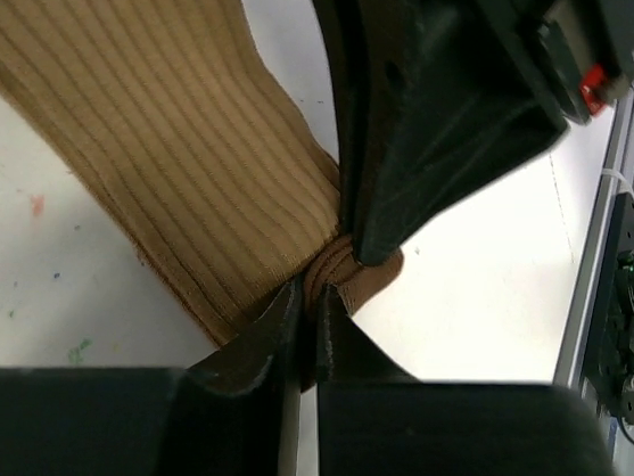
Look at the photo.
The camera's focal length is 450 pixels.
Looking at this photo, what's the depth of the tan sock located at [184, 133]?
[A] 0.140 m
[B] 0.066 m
A
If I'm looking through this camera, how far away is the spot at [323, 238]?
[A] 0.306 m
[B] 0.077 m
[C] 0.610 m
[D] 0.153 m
D
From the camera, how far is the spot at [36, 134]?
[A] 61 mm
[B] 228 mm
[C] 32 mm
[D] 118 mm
D
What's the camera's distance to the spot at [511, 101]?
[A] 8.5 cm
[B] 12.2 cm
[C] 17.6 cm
B
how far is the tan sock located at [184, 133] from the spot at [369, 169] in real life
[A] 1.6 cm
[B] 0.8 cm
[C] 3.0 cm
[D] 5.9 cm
D
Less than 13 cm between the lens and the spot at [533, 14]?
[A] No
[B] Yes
B
